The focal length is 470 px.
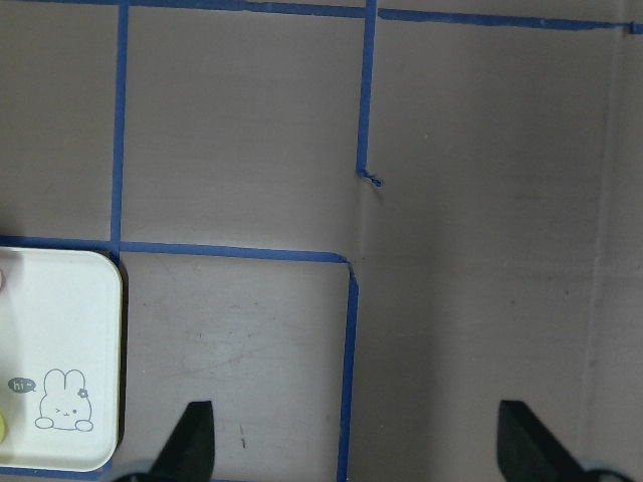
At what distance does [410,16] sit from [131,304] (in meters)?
0.40

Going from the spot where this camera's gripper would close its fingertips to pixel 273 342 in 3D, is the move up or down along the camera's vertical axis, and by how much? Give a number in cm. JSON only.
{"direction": "down", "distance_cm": 4.4}

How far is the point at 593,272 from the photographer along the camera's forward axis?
466 mm

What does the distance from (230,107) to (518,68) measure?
0.28 metres

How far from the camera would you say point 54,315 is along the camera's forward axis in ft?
1.54

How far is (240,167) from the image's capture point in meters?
0.46

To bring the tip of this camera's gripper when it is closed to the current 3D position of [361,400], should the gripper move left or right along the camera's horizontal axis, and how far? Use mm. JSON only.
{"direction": "right", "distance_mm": 25}

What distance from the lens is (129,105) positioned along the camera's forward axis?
46.0cm

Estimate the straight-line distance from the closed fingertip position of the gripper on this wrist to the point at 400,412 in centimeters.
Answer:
34.1

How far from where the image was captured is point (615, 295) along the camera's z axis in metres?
0.47

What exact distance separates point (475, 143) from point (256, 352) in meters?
0.30

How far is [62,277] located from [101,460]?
19.1 centimetres

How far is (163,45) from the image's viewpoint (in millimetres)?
457

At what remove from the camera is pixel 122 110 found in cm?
46.0

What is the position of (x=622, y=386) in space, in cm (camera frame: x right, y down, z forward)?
(30.3, 14.5, 47.1)

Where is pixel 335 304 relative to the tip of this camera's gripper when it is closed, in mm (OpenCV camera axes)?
(-1, 5, 309)

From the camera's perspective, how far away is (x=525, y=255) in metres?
0.47

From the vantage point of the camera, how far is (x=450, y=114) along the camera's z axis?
458 mm

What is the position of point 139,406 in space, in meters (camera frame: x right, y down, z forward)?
(-0.189, 0.167, 0.476)

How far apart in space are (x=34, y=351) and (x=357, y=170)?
37.5 cm

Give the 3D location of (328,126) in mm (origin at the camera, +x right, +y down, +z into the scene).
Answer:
(4, -116, 460)

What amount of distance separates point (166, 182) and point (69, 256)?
0.400ft
